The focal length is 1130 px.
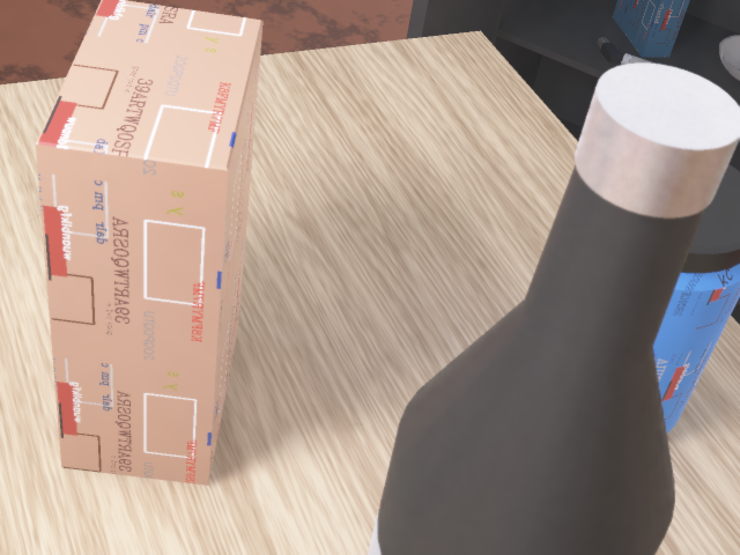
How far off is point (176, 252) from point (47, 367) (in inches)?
6.53

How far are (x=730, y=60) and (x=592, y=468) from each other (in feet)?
4.06

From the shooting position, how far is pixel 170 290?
1.398 ft

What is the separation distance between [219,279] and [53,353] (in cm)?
8.3

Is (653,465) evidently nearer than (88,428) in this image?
Yes

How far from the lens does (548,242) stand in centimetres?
25.1

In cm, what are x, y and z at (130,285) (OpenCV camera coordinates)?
(-9.1, 0.3, 42.5)

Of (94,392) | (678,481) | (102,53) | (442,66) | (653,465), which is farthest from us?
(442,66)

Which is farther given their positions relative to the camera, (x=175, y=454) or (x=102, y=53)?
(x=175, y=454)

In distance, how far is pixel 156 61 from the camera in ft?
1.40

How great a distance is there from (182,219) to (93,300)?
57 mm

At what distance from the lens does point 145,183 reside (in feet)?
1.29

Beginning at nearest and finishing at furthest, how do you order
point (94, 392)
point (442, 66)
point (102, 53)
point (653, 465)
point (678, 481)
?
point (653, 465), point (102, 53), point (94, 392), point (678, 481), point (442, 66)

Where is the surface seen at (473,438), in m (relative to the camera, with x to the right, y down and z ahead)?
(0.025, 0.039, 0.273)

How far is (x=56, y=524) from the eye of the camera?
48.2cm

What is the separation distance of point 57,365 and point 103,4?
0.483 feet

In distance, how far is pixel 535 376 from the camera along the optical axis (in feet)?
0.85

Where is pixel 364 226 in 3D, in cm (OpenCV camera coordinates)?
(-0.3, -3.0, 65.5)

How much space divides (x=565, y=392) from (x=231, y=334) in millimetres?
296

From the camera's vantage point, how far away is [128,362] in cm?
45.4

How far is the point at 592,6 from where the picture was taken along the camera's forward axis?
4.812ft

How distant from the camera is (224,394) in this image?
54.1cm
